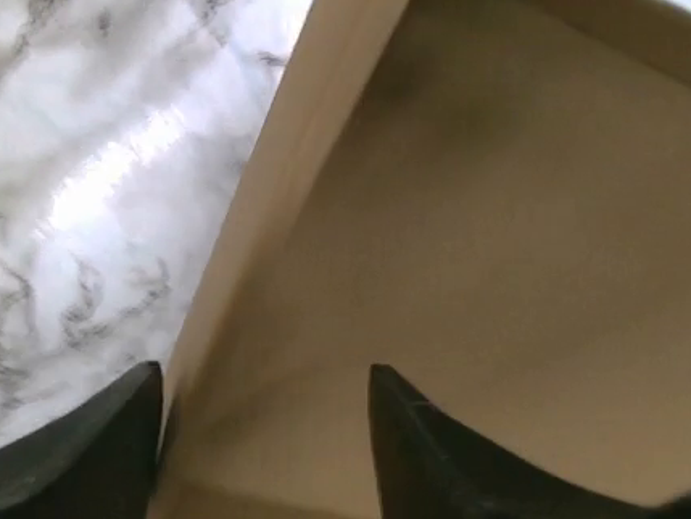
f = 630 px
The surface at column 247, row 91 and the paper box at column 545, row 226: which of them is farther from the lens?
surface at column 247, row 91
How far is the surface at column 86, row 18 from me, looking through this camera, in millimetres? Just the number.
232
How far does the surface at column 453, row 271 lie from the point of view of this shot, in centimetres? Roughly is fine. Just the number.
21
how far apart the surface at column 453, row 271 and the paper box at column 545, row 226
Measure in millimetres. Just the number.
32
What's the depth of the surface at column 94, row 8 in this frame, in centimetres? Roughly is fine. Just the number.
23
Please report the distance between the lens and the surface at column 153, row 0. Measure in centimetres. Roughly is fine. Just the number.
23
